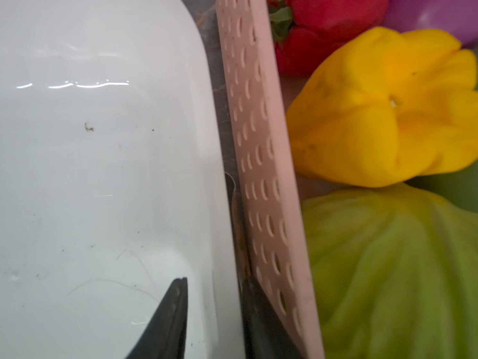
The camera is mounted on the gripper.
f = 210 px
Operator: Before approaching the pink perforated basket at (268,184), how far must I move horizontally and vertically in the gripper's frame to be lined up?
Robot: Right by 2.0 cm / up by 4.5 cm
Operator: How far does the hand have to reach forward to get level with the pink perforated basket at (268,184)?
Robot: 0.8 cm
